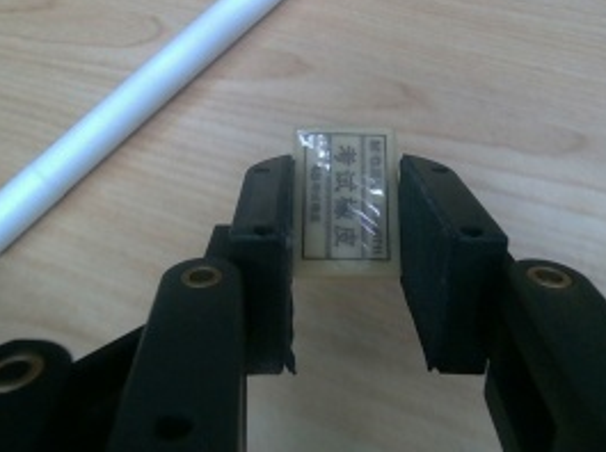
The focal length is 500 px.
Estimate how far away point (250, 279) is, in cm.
7.7
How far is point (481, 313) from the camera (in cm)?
7.7
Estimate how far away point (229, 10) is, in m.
0.152
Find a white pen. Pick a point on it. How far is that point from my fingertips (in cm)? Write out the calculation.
Where the fingertips would meet: pixel (335, 206), depth: about 11.2 cm
White pen: pixel (154, 81), depth: about 14.7 cm
Forward = object depth - fingertip depth = 14.7 - 11.2 = 3.5 cm
Right of the fingertips: about -5.1 cm
Down from the fingertips: about -3.5 cm
Total distance = sqrt(forward^2 + right^2 + down^2) = sqrt(3.5^2 + (-5.1)^2 + (-3.5)^2) = 7.1 cm
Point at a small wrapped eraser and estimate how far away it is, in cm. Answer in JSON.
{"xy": [348, 197], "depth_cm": 10.5}
